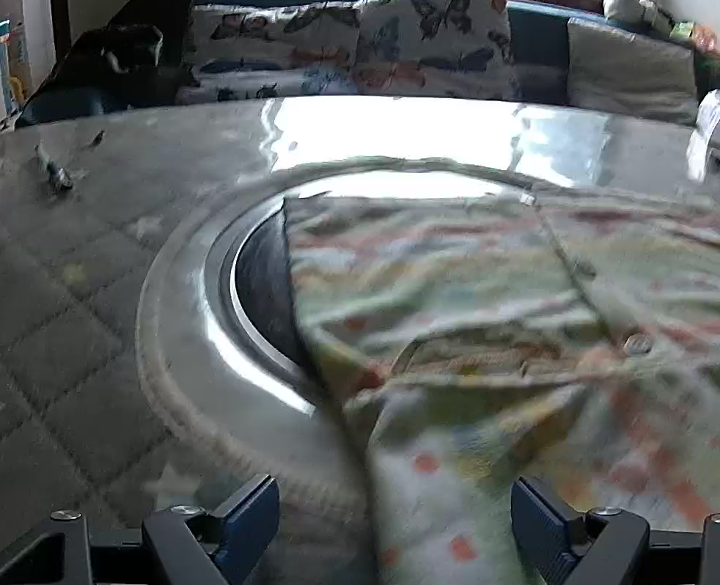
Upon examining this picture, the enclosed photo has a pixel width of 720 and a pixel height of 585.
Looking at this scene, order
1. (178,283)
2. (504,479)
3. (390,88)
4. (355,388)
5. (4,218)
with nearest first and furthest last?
(504,479), (355,388), (178,283), (4,218), (390,88)

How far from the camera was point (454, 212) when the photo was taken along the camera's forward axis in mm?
343

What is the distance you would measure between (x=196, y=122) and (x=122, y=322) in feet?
1.009

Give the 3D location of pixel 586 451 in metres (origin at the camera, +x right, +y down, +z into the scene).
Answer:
(0.076, 0.053, 0.166)

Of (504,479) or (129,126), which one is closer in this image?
(504,479)

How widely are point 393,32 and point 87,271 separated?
5.444 ft

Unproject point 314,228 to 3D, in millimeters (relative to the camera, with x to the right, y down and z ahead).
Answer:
(-27, -37, 315)

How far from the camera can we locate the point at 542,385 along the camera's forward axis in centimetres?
19.1

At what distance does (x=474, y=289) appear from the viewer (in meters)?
0.271

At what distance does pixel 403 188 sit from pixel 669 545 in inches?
12.52

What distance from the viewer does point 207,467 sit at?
0.584ft

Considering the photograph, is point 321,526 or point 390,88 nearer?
point 321,526

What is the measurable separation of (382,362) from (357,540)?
0.080 meters

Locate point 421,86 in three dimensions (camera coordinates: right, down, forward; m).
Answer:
(0.196, -0.687, 1.714)

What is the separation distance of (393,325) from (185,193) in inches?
7.76

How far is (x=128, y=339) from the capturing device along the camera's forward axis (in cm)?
23.4

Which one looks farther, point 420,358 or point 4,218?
point 4,218

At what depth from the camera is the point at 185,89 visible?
61.01 inches

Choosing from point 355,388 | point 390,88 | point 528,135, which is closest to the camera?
point 355,388

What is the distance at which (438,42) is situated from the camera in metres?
1.701

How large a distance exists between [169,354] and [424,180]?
0.753 ft

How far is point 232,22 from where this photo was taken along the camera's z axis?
1.573m

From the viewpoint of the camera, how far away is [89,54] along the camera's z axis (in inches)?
47.25
